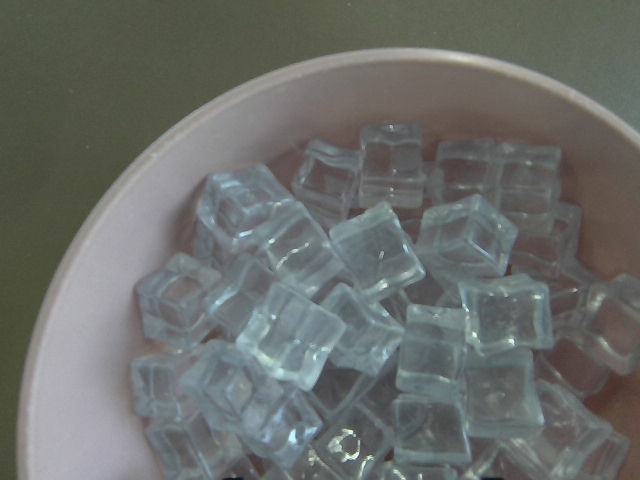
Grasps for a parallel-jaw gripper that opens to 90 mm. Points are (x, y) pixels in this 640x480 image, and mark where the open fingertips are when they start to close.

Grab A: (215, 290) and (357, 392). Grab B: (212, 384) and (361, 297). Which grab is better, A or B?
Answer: A

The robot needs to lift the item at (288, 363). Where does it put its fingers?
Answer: [[179, 323], [356, 384]]

